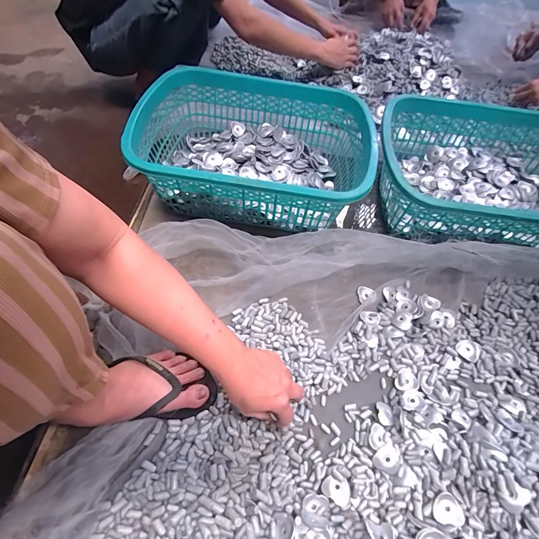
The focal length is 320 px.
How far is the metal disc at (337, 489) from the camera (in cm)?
42.8
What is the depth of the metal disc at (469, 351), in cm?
55.2
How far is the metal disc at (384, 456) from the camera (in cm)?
44.9
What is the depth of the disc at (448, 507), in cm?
40.9
